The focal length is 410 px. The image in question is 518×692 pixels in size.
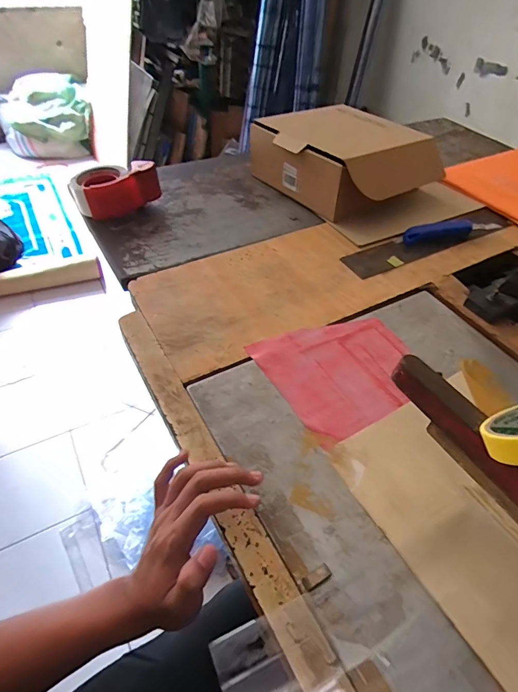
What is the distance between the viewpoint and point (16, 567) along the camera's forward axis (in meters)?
1.173

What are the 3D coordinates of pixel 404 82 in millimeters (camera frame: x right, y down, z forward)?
(698, -1260, 1949)

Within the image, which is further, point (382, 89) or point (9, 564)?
point (382, 89)

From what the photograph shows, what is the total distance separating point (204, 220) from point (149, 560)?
23.07 inches

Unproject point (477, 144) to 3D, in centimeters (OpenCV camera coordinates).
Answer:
(61.8, -56.8, 115.0)

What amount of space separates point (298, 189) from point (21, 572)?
1262 millimetres

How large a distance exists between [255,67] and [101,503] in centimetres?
198.3

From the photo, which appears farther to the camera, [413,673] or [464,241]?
[464,241]

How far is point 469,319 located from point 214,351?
373mm

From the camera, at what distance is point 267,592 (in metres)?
0.350

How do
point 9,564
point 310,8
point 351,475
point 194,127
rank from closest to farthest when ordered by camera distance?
point 351,475, point 9,564, point 310,8, point 194,127

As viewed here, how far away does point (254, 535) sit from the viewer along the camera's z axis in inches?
14.94

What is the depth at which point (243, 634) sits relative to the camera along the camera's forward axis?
1.086 ft

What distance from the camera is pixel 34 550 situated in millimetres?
1204

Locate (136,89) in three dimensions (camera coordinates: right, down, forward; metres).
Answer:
(-0.682, -1.431, 2.272)

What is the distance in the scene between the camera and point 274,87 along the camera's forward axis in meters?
2.015

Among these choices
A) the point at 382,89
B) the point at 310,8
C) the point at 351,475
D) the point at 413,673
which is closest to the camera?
the point at 413,673

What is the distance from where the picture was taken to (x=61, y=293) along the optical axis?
78.48 inches

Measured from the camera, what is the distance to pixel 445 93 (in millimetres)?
1800

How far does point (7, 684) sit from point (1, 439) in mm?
1494

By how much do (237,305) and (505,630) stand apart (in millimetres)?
453

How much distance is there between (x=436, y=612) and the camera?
1.107 ft

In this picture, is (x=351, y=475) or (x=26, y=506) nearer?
(x=351, y=475)
